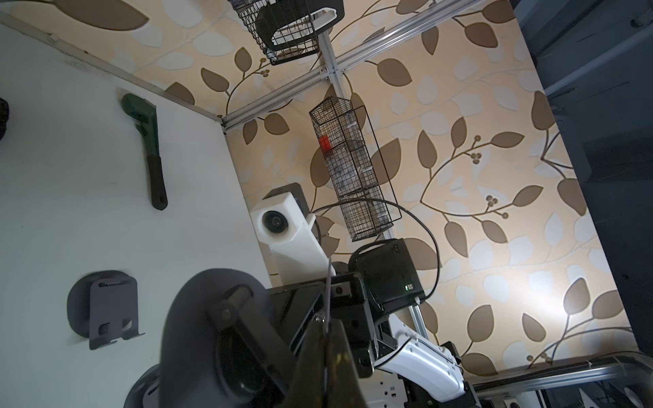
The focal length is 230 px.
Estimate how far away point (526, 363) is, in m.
0.67
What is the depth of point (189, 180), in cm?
54.8
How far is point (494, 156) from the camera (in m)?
0.67
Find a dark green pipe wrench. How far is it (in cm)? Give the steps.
Pixel: (137, 106)
Edges: (135, 95), (167, 199)
Span in pixels = √((167 − 135)² + (199 − 95)²) = 109 px
Real span ≈ 20.7 cm
Depth = focal length × real span ÷ span in pixels = 230 × 20.7 ÷ 109 = 43.7 cm
